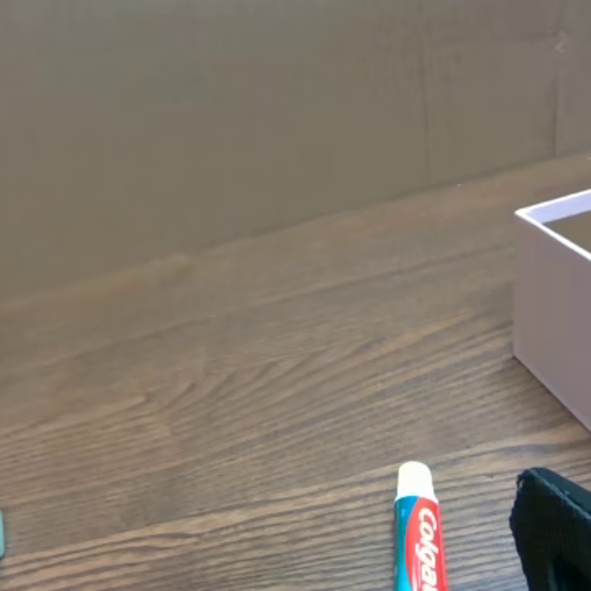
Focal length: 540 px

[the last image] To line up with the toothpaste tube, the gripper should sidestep right.
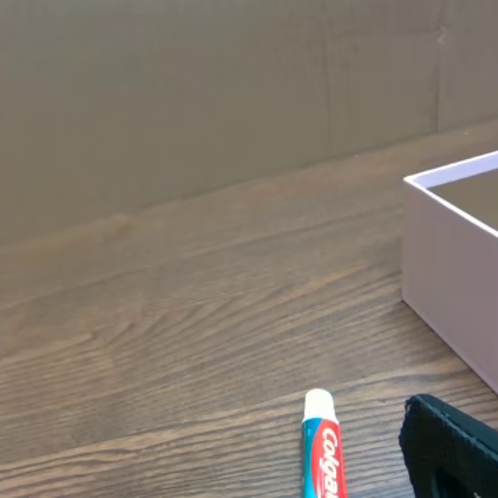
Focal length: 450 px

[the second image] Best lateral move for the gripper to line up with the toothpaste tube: right.
